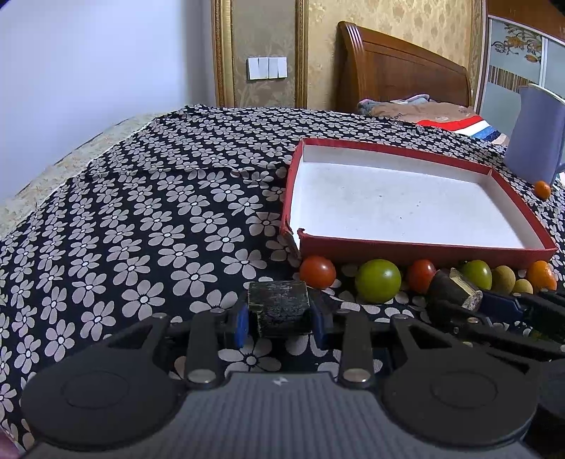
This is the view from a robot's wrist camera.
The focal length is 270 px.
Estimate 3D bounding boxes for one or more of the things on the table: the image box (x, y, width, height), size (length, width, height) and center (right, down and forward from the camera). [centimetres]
1. green tomato: [355, 259, 47, 44], [3.4, 2.1, 2.3], [6.9, 4.0, 17.9] cm
2. red tomato: [406, 260, 30, 34], [2.2, 1.9, 1.7], [11.0, 3.6, 18.8] cm

